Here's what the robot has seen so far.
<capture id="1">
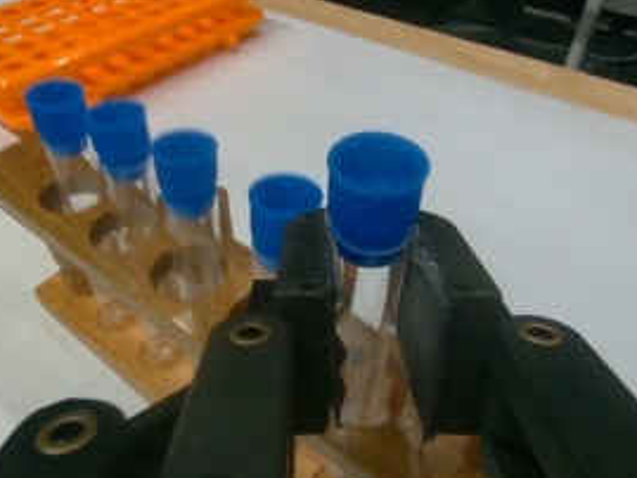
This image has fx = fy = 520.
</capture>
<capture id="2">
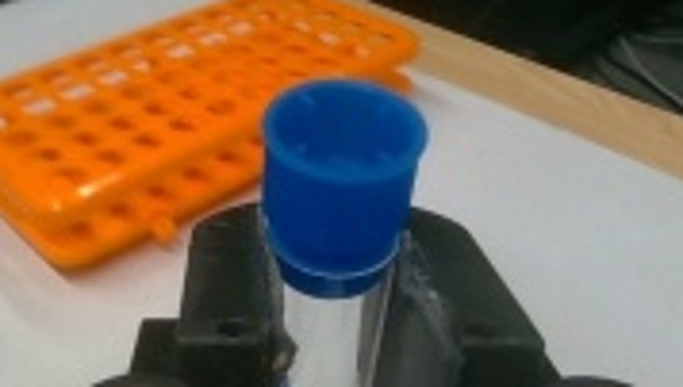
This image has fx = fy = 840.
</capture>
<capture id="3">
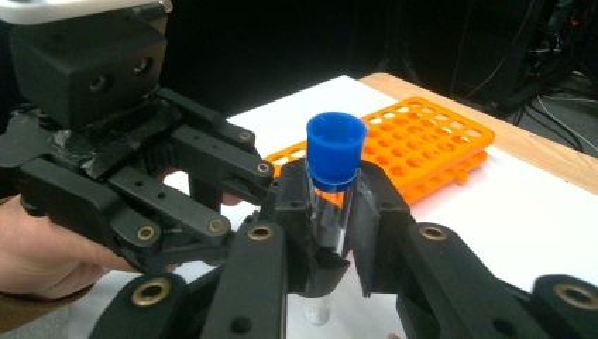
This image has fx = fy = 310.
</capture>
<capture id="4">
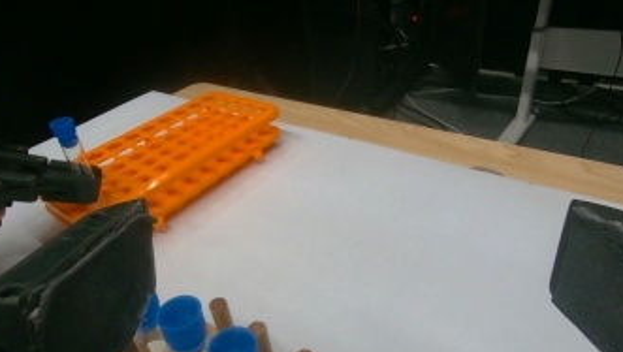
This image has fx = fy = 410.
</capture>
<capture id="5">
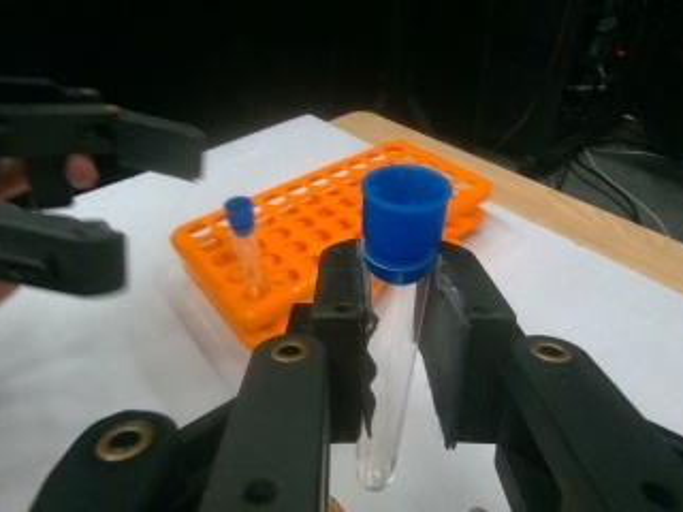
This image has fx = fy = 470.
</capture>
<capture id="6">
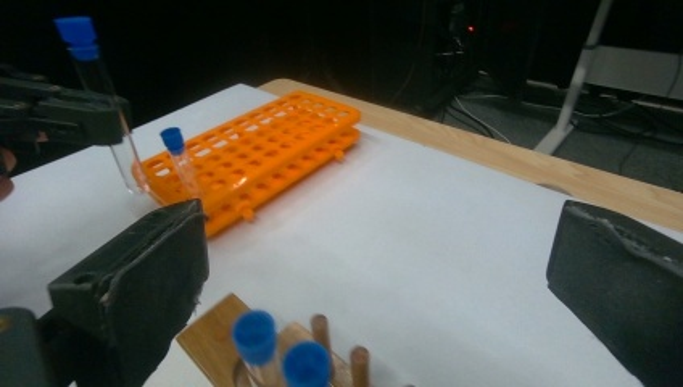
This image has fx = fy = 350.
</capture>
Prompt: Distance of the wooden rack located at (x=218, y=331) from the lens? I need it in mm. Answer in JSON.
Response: {"estimate_mm": 174}

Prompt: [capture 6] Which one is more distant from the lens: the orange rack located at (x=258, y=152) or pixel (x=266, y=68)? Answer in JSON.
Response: {"estimate": "pixel (x=266, y=68)"}

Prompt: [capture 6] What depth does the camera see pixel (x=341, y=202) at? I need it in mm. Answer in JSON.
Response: {"estimate_mm": 375}

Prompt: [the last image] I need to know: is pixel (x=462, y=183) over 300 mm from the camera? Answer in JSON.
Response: {"estimate": true}

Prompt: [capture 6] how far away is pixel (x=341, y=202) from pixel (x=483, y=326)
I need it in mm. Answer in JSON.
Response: {"estimate_mm": 182}

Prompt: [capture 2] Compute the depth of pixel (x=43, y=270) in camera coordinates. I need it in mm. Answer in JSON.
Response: {"estimate_mm": 380}

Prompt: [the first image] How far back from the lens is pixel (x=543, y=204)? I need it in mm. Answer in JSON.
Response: {"estimate_mm": 301}

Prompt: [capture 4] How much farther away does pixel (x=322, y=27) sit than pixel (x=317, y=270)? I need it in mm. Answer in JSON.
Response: {"estimate_mm": 1263}

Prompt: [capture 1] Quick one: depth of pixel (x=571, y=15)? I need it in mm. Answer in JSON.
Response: {"estimate_mm": 1963}

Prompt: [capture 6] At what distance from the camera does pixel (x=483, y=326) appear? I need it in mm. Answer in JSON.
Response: {"estimate_mm": 255}

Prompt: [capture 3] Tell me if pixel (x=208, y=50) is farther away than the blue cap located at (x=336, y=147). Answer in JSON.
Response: {"estimate": true}

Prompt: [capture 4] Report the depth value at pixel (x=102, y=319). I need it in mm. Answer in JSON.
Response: {"estimate_mm": 68}

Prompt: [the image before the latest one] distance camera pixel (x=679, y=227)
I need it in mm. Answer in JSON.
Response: {"estimate_mm": 1424}

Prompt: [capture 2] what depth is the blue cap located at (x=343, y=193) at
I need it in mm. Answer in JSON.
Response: {"estimate_mm": 69}

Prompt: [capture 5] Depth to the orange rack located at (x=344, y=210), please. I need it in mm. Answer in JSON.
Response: {"estimate_mm": 369}

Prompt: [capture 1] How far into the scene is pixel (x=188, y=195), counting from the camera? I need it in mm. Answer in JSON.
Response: {"estimate_mm": 127}

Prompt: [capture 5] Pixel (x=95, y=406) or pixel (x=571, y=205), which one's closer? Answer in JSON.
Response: {"estimate": "pixel (x=95, y=406)"}

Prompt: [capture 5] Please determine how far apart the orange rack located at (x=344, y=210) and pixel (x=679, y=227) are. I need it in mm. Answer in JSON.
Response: {"estimate_mm": 1492}

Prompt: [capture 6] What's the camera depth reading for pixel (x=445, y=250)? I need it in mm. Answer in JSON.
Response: {"estimate_mm": 312}

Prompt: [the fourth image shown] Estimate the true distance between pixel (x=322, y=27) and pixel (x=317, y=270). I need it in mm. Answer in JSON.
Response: {"estimate_mm": 1417}

